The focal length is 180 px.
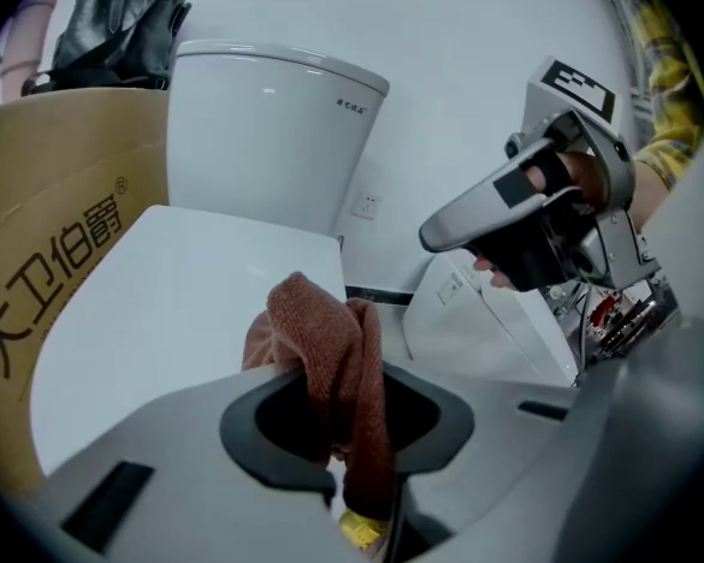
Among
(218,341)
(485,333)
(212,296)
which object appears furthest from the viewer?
(485,333)

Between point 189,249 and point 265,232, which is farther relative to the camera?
point 265,232

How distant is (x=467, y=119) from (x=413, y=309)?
2.439 feet

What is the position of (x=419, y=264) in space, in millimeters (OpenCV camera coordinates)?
(303, -76, 787)

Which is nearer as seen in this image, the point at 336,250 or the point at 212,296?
the point at 212,296

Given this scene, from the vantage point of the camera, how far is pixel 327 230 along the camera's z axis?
0.353 metres

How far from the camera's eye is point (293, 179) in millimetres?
271

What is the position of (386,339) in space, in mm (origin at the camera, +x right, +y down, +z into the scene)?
(154, 258, 779)

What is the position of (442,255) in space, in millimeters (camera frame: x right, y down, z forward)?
(351, -97, 661)

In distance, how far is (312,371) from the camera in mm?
76

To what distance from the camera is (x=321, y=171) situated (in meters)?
0.272

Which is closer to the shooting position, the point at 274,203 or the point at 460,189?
the point at 274,203

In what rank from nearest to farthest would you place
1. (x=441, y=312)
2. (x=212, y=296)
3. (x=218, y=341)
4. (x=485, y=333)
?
(x=218, y=341) < (x=212, y=296) < (x=485, y=333) < (x=441, y=312)

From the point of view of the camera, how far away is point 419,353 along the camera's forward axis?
0.716 metres

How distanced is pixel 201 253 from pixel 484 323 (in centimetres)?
65.6

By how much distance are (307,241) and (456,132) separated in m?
0.572

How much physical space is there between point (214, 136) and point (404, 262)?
737mm

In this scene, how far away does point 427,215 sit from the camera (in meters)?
0.616

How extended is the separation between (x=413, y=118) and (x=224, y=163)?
48.5cm

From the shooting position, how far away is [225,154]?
0.214 metres

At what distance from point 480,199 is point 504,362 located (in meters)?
0.532

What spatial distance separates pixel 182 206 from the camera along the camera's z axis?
24.7cm

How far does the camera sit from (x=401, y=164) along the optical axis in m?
0.472
